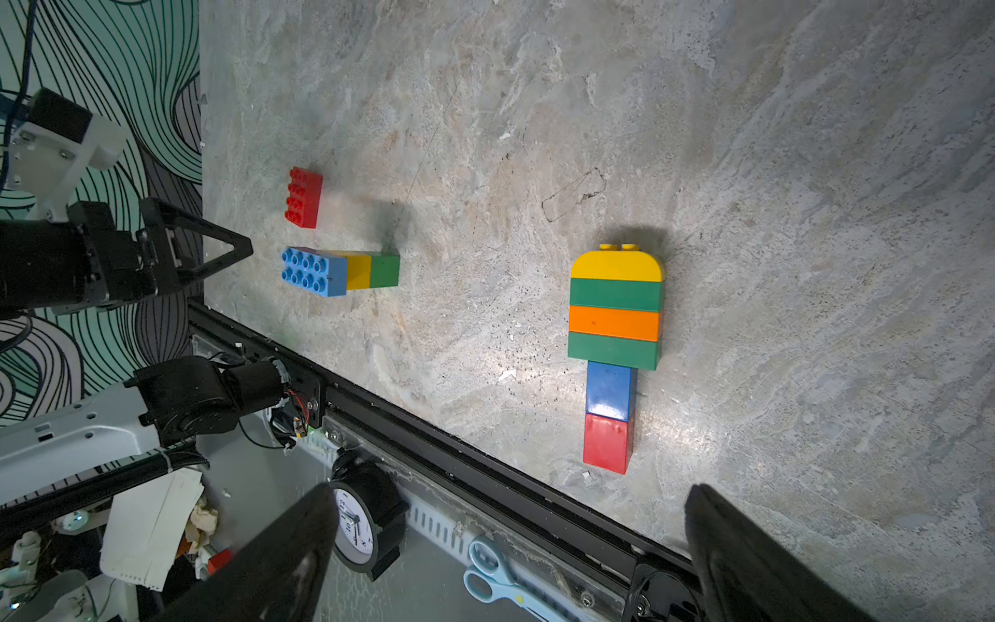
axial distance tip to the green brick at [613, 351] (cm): 15.2
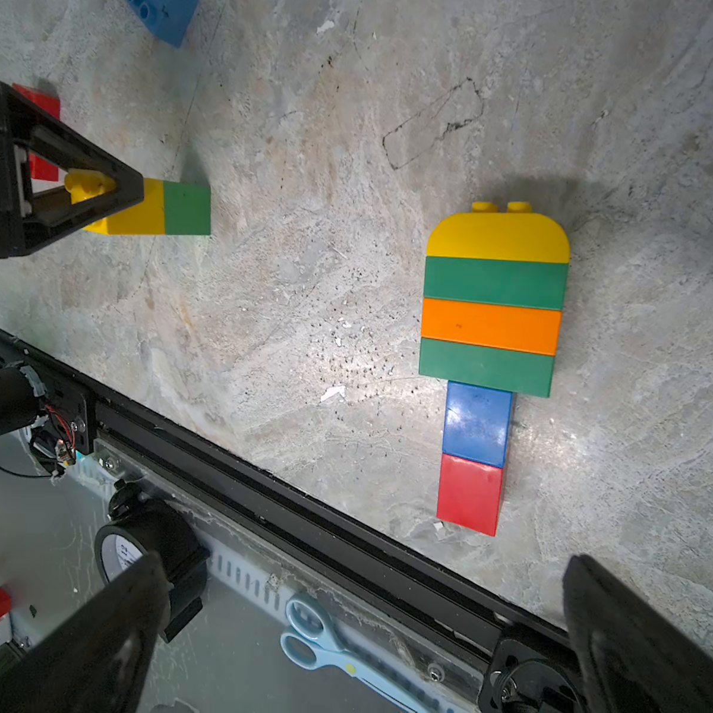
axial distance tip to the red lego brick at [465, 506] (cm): 9.7
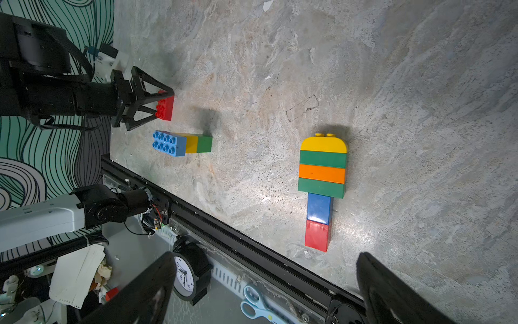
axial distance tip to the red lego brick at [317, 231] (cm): 13.3
